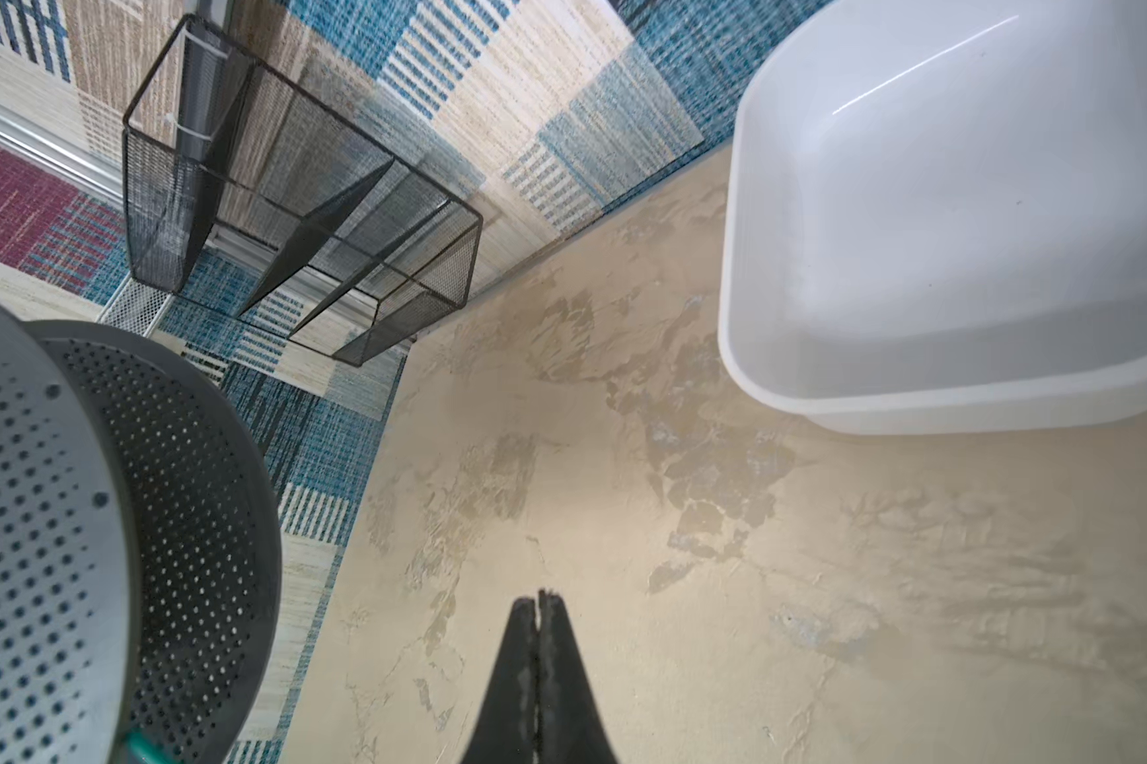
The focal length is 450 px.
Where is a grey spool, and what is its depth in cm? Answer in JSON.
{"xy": [219, 669], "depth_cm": 17.0}
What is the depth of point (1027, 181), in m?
0.21
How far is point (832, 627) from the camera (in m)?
0.21
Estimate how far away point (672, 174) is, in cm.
45.9
